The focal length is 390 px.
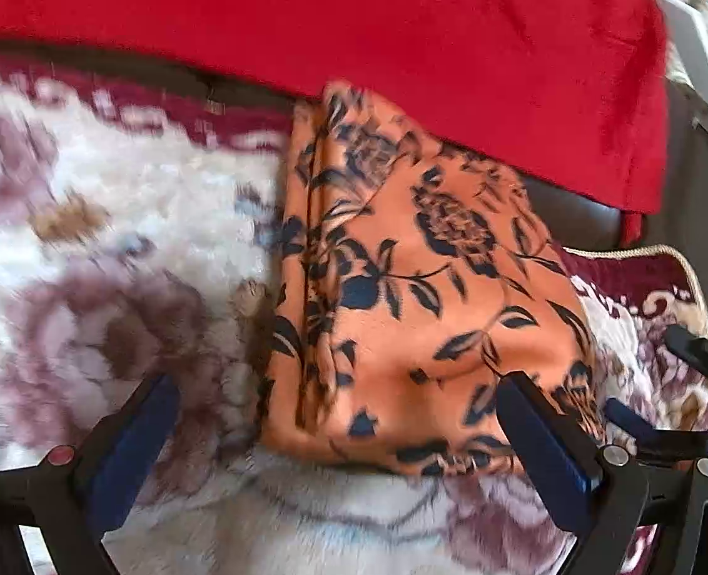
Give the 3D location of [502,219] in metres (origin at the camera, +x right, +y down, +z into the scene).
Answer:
(0.117, -0.052, 0.282)

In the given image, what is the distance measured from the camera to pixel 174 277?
0.193m

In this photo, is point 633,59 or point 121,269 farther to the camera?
point 633,59

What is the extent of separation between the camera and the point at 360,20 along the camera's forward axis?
32.3cm

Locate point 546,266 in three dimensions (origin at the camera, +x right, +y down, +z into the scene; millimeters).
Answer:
(153, -15, 278)

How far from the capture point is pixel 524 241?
283 millimetres

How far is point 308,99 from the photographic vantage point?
34.7 centimetres

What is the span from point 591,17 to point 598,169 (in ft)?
0.750

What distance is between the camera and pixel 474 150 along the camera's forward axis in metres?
0.406

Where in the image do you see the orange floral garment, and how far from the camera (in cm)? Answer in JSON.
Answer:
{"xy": [416, 291], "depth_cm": 19.4}

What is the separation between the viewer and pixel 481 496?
204mm

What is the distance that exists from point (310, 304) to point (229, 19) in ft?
1.005

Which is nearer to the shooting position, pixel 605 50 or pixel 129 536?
pixel 129 536

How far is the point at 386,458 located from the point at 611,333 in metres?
0.397

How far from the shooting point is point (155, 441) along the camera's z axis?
9.0 centimetres

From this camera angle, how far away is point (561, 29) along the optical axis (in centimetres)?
36.6

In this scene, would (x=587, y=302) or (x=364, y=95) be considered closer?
(x=364, y=95)

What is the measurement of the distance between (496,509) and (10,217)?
345 mm

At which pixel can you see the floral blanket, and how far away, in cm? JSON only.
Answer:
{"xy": [23, 235], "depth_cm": 15.5}
